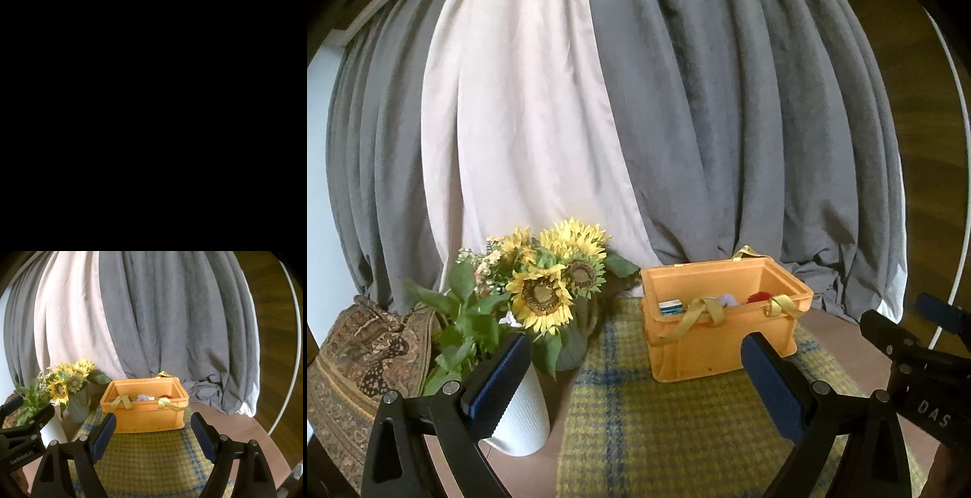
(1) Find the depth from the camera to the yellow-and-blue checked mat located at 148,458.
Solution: 304 mm.
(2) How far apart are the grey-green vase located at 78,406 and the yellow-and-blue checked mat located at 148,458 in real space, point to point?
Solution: 332 mm.
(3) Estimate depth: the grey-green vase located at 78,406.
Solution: 402 mm.
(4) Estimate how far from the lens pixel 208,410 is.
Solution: 514 mm.
